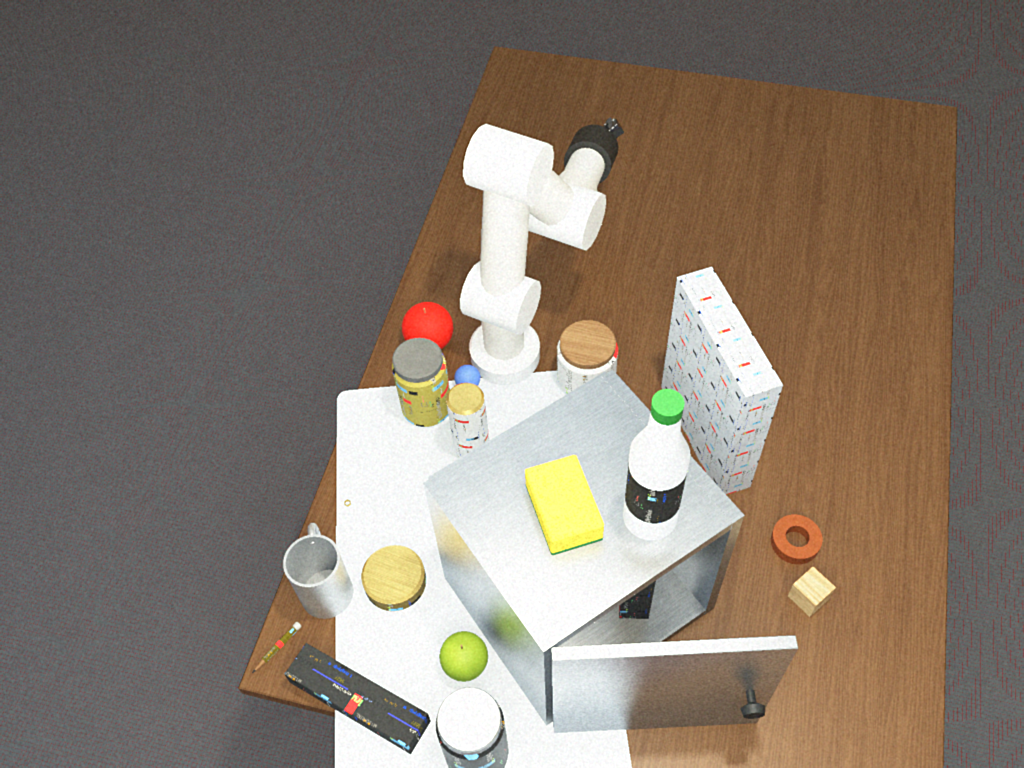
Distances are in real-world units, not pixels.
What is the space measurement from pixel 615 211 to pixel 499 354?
15.36 inches

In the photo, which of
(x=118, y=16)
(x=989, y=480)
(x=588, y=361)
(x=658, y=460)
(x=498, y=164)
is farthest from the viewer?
(x=118, y=16)

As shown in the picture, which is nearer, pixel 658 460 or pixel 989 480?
pixel 658 460

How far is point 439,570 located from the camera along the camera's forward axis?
4.644 feet

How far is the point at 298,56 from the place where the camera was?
10.277ft

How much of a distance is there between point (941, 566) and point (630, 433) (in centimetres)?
51.2

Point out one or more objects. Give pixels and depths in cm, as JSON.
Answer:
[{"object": "pencil", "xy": [278, 645], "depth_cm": 135.8}, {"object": "jar", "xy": [585, 353], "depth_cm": 149.4}]

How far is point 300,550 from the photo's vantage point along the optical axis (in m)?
1.35

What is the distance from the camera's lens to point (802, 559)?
139.0 cm

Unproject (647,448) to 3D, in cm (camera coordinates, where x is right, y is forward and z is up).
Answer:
(13.2, 100.6, -6.3)

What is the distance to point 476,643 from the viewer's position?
1.30m

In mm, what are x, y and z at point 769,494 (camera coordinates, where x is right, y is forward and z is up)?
(364, 1464, -156)

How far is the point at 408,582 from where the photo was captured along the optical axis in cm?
137.0

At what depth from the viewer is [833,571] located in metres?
1.40

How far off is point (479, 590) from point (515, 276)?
1.467 feet

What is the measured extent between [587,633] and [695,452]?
1.065 feet

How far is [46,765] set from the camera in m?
1.98

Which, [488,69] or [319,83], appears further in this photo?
[319,83]
